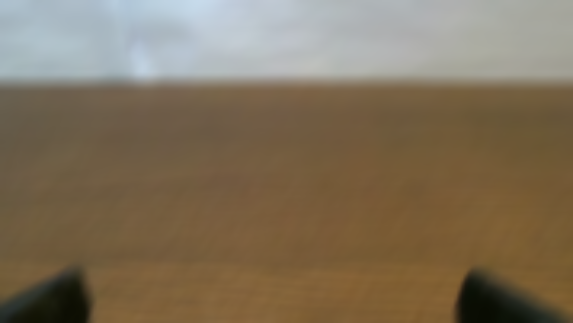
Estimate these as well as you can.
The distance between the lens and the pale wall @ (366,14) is 556 mm.
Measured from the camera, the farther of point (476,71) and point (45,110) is point (476,71).
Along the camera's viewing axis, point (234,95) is 568 mm out.
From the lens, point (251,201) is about 372 mm away.
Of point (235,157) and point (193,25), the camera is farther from point (193,25).
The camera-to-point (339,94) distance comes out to 575 mm.
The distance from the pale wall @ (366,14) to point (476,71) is 197 mm.
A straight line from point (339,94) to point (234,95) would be 156 mm long.
